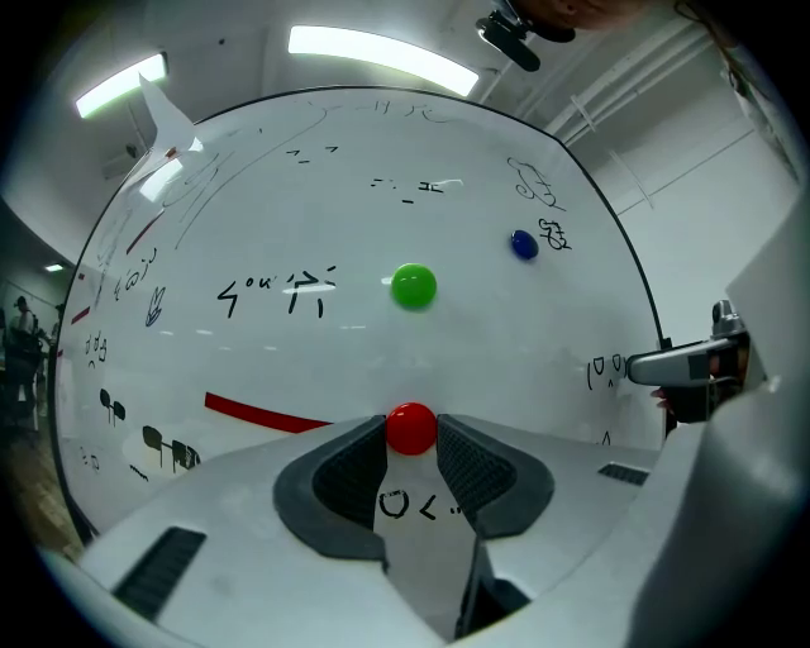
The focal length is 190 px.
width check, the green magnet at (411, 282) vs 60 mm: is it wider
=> no
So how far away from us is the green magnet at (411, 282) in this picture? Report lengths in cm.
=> 12.0 cm
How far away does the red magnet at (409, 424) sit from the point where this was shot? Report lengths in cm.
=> 10.9 cm
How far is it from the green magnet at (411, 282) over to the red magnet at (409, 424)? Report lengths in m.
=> 0.089 m
